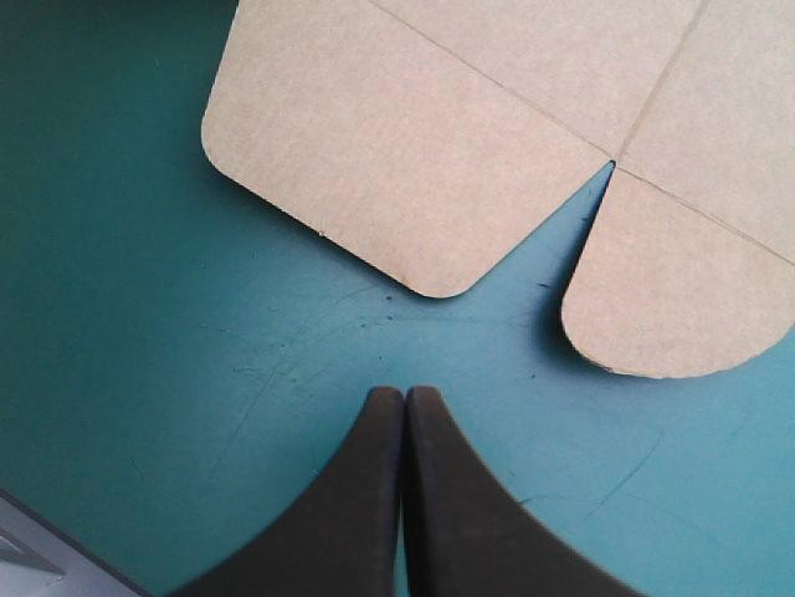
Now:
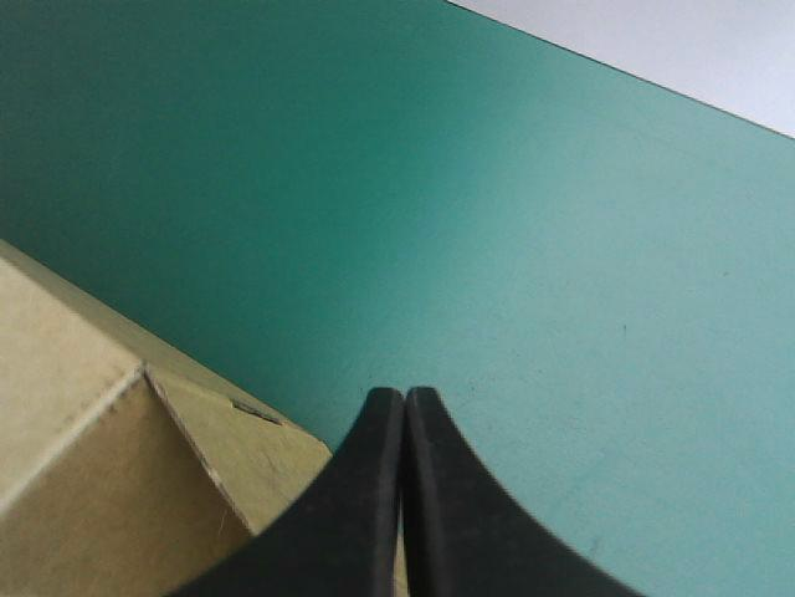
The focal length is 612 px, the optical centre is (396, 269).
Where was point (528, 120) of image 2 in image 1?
out of view
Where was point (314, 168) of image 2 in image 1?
out of view
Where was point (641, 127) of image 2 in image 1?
out of view
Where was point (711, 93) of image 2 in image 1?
out of view
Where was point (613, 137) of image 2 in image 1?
out of view
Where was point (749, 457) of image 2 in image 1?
out of view
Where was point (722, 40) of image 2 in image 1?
out of view
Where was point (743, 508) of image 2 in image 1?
out of view
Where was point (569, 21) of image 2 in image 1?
out of view
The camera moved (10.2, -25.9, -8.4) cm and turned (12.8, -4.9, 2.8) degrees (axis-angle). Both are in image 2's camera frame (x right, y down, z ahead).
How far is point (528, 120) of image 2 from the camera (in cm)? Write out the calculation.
Same point in image 1: out of view, so can't triangulate
Estimated depth ≈ 52.5 cm
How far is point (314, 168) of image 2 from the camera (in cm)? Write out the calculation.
Same point in image 1: out of view, so can't triangulate
Estimated depth ≈ 51.3 cm
